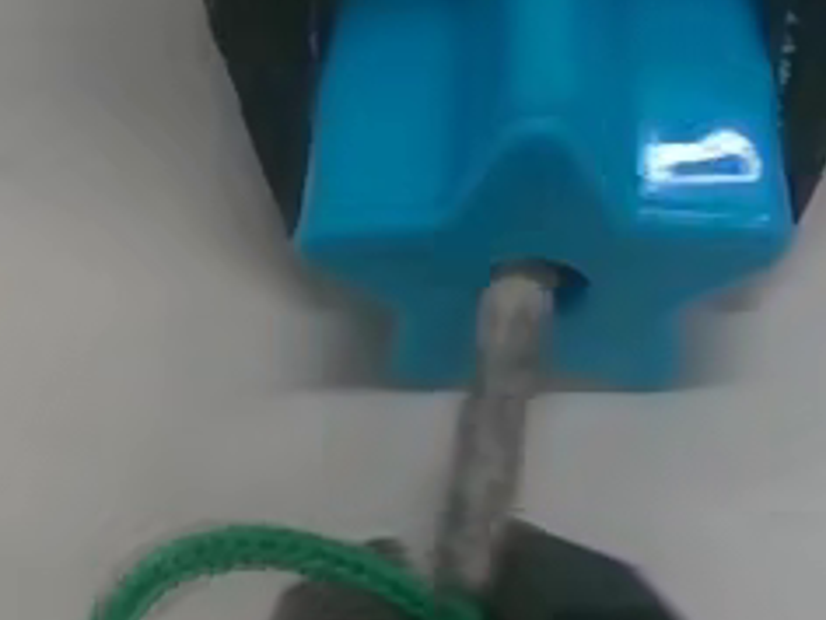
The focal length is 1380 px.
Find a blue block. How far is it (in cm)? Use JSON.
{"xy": [540, 141], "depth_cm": 8.7}
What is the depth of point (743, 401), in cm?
10.6
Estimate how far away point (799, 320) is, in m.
0.11
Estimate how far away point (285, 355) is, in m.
0.11
